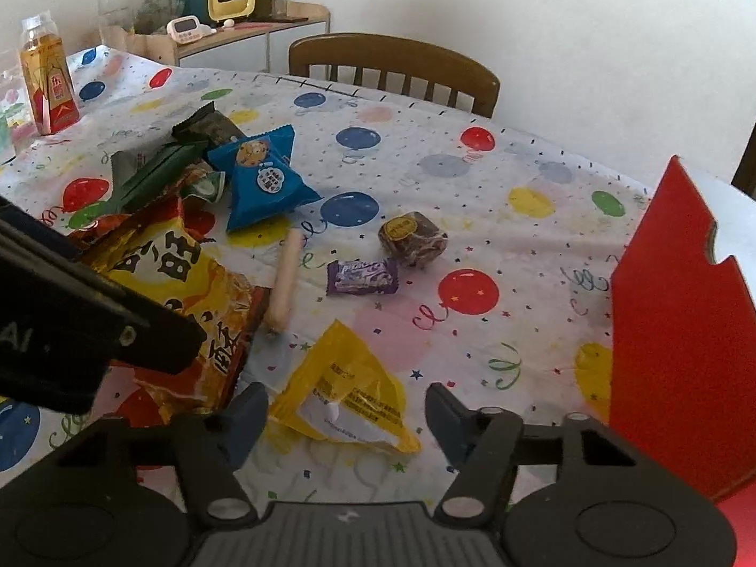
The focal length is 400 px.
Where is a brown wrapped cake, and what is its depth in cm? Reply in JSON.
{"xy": [412, 239], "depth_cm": 22.6}
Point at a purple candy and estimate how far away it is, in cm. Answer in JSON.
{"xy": [361, 277], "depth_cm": 22.2}
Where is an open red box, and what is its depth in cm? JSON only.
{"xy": [682, 324], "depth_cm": 12.7}
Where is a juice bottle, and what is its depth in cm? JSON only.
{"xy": [49, 86], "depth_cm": 37.2}
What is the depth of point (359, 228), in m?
0.268
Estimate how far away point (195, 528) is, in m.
0.052
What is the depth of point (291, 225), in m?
0.267
